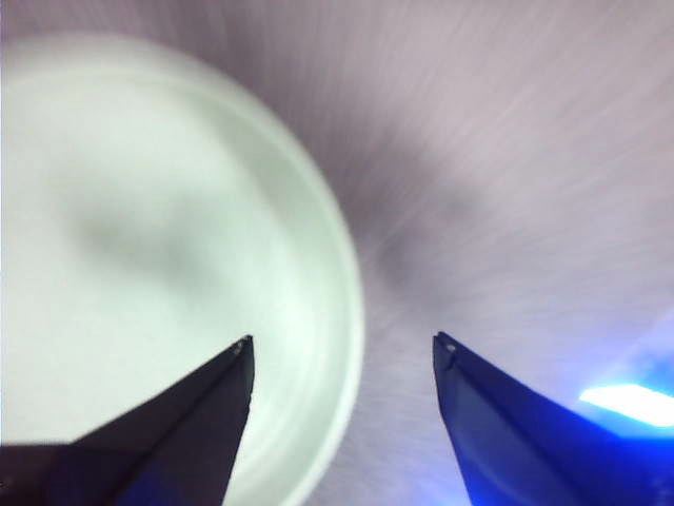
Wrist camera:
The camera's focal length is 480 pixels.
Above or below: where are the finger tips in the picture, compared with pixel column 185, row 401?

The finger tips appear above pixel column 185, row 401 in the picture.

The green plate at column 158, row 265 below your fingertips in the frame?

No.

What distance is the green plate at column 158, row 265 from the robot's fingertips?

Something like 10.1 centimetres.

